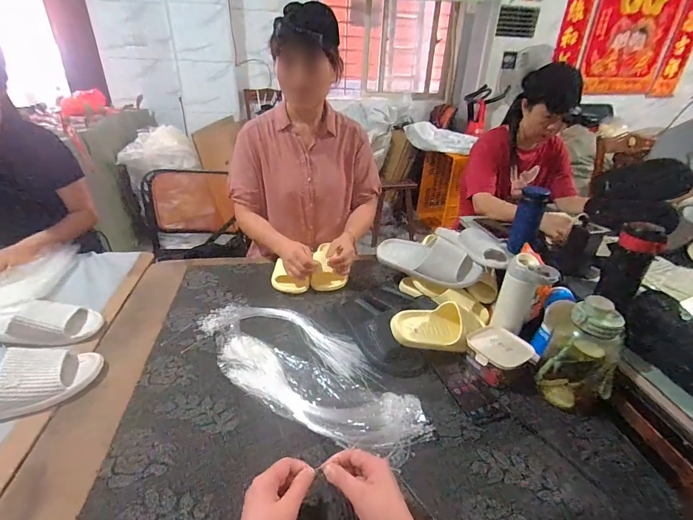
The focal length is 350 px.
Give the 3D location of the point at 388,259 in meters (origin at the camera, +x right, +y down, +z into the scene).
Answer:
(0.115, -0.001, 0.972)

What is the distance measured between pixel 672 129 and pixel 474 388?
209.2 cm

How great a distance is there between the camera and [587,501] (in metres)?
0.527

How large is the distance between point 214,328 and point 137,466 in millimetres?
311

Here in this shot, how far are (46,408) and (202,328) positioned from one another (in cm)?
28.7

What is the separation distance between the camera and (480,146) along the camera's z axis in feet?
4.414

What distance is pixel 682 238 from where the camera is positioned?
3.324 ft

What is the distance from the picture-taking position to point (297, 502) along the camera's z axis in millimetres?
424

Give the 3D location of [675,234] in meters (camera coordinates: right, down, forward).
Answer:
(0.937, -0.072, 1.009)

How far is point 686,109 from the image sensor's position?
5.641 ft

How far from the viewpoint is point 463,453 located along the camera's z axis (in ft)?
1.896

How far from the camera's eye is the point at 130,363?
0.708 m

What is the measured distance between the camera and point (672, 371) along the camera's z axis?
62.4 centimetres

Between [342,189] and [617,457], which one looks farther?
[342,189]

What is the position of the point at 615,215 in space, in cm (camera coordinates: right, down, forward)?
(82.8, -13.8, 109.0)

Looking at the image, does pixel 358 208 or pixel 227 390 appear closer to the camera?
pixel 227 390

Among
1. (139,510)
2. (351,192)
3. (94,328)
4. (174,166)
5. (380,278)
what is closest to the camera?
(139,510)

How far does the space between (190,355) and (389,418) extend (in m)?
0.422

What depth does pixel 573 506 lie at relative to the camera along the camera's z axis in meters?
0.522

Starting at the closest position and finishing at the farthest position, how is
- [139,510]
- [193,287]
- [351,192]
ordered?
[139,510] → [193,287] → [351,192]

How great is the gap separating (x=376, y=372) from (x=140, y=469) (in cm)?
42.5

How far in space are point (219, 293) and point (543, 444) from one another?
77.8cm

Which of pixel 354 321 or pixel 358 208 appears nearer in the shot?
pixel 354 321
